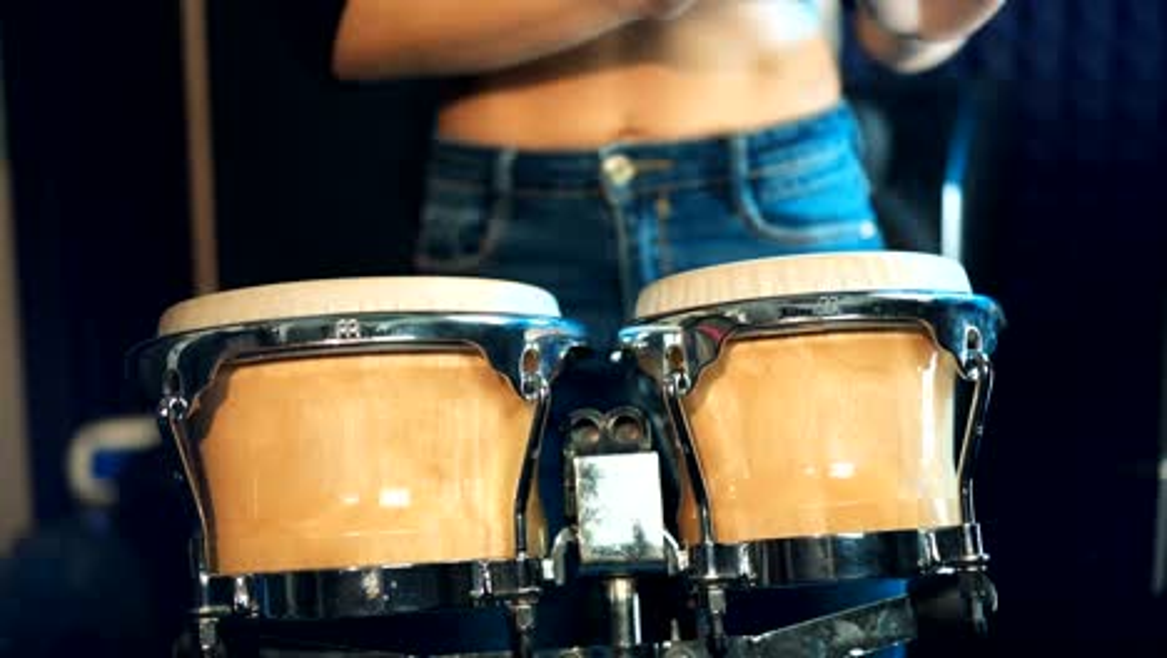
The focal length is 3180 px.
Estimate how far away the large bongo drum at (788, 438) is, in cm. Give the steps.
Endpoints: (620, 333), (999, 333)
Real size: about 20.0 cm
Apparent size = 999 - 620 = 379 px
Depth = focal length * real size / apparent size = 3180 * 20.0 / 379 = 167.8 cm
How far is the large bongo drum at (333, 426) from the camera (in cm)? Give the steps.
Endpoints: (142, 347), (577, 345)
Real size: about 22.7 cm
Apparent size = sqrt((577 - 142)^2 + (347 - 345)^2) = 435 px
Depth = focal length * real size / apparent size = 3180 * 22.7 / 435 = 165.9 cm
